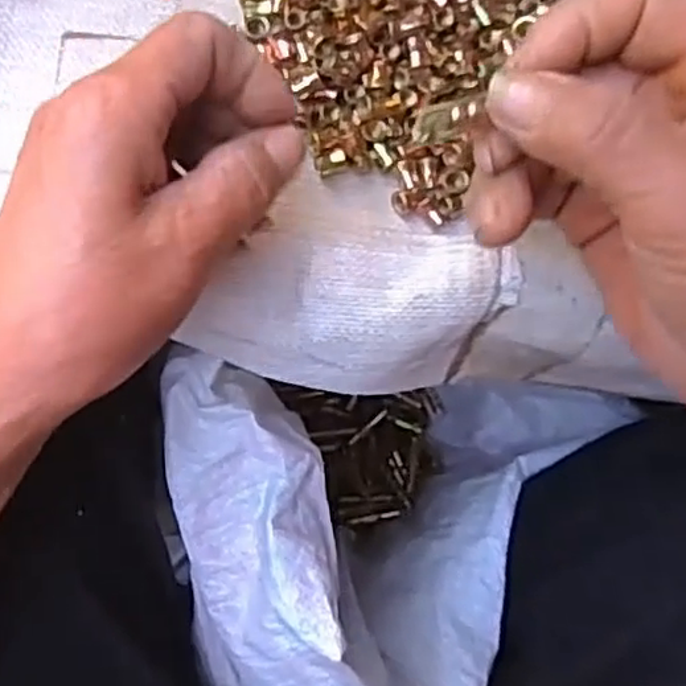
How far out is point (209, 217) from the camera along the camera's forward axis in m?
0.211

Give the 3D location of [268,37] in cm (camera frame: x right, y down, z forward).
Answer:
(-3.1, -11.7, 29.8)

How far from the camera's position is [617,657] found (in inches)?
15.12

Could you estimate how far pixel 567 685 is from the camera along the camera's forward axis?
39.2cm

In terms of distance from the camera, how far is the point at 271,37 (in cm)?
29.8

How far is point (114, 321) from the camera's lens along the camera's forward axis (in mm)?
198

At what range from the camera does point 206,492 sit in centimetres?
35.0

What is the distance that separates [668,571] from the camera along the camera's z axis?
38.6 cm

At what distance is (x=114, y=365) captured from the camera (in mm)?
205

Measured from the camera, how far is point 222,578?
354 millimetres
